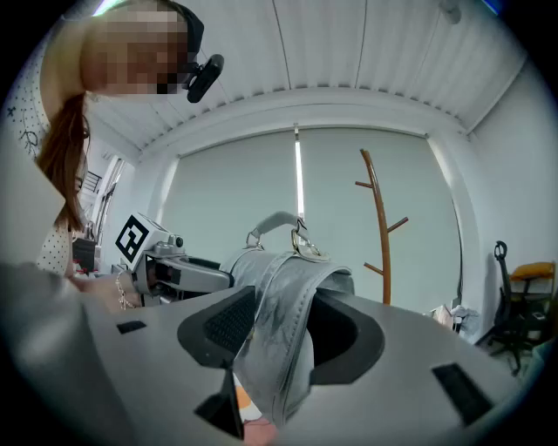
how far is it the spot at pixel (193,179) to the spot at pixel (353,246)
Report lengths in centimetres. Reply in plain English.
Best guess: 176.0 cm.
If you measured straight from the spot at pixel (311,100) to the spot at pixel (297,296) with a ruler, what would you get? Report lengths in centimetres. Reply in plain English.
Looks like 163.7 cm.
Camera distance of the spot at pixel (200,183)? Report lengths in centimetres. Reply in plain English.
I'd estimate 131.4 cm.
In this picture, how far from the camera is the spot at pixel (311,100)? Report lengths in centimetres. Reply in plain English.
104.5 cm or so.
